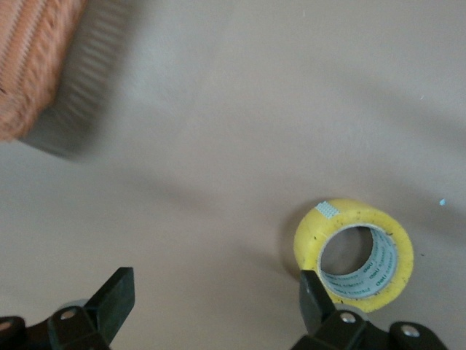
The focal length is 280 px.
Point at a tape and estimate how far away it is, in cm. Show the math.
Location: (368, 288)
Endpoints: (313, 209), (398, 295)
Span in the image = sqrt((398 - 313)^2 + (295 - 209)^2) = 121 px
True span ≈ 12.2 cm
Distance = focal length * true span / span in the image = 280 * 12.2 / 121 = 28.2 cm
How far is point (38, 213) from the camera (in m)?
0.322
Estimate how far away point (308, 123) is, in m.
0.305
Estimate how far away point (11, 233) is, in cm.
32.6
